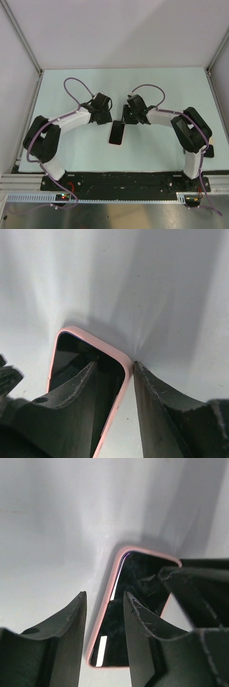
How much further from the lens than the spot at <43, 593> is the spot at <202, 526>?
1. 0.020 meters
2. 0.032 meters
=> 2.
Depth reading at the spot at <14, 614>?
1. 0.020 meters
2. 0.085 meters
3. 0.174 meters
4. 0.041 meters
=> 3.
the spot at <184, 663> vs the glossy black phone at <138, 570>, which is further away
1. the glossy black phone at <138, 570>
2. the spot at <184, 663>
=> 1.
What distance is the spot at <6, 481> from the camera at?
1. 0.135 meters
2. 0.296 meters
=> 1.
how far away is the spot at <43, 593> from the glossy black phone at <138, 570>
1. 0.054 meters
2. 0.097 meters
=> 2.
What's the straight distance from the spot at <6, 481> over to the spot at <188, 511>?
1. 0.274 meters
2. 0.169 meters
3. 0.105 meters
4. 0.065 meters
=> 2.
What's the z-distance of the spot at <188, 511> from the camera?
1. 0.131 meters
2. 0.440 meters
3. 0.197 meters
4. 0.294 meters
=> 3.
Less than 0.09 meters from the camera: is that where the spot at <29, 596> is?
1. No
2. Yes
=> 1.
